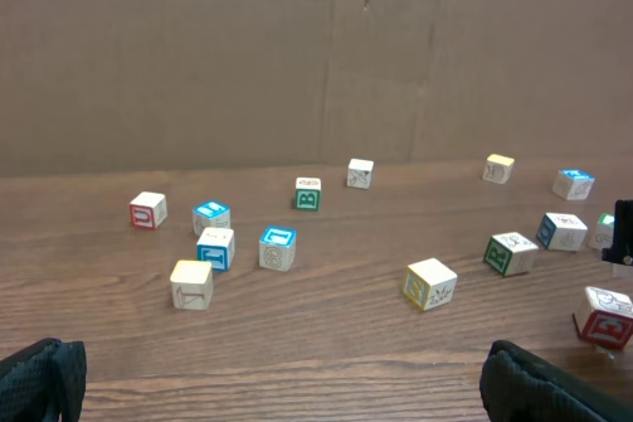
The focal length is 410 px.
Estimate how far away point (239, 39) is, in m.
0.554
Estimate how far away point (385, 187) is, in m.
0.573
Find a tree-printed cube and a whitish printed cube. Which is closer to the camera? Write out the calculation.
Tree-printed cube: at (510, 255), depth ≈ 38.5 cm
Whitish printed cube: at (429, 286), depth ≈ 33.9 cm
Comparison: 33.9 < 38.5
Closer: whitish printed cube
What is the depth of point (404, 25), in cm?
56.1
